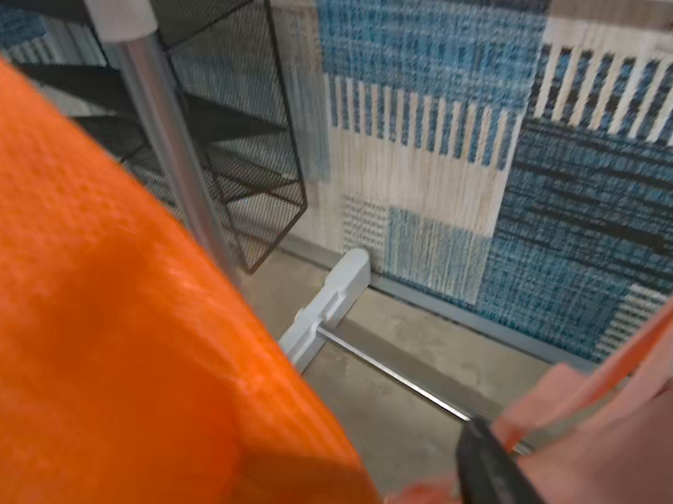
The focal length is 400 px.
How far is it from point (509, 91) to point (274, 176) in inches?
12.30

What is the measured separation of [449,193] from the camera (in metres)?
0.455

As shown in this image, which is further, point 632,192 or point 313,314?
point 313,314

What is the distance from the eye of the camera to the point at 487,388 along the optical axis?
44.9 centimetres

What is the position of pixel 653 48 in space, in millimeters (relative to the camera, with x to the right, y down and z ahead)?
(235, -141, 273)

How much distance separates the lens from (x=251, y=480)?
0.080 m

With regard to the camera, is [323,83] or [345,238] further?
[345,238]

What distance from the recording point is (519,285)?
480mm

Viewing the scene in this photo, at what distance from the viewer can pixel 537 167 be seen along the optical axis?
0.378 meters

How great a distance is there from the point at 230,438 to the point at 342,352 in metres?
0.419

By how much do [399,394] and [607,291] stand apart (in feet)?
0.815

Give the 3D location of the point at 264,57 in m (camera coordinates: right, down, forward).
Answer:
(-0.080, -0.207, 0.444)

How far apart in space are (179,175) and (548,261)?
0.388 meters

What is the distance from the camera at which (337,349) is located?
49.3cm

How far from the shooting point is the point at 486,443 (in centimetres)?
8.5

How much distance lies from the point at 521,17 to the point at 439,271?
1.003 feet

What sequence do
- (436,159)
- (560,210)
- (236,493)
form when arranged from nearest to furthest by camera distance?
(236,493) → (560,210) → (436,159)

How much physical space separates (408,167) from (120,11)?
0.327 meters

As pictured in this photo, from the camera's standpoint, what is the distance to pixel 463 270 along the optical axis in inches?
20.20

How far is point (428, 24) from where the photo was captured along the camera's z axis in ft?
1.132

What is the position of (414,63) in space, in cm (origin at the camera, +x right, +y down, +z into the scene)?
(7.7, -17.3, 37.6)

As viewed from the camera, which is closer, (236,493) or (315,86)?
(236,493)

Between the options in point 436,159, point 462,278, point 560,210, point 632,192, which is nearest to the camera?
point 632,192
